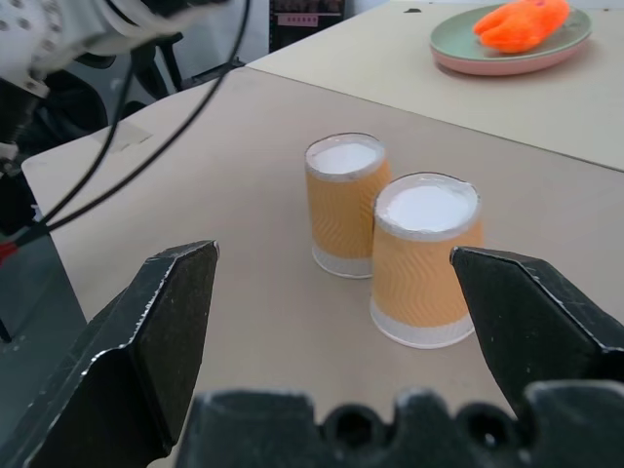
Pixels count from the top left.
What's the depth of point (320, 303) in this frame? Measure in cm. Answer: 26.8 centimetres
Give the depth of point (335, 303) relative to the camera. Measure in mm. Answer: 266 millimetres
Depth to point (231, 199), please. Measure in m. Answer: 0.386 metres
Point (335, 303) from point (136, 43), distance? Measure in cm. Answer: 22.0 centimetres
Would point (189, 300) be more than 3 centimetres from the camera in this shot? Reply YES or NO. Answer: YES
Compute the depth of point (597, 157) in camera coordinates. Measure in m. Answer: 0.329 metres
